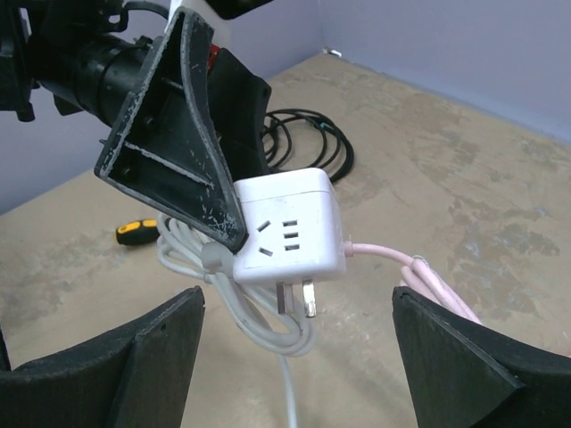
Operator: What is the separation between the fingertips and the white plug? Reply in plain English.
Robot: Measured from the fingertips, the white plug is 2.0 inches away.
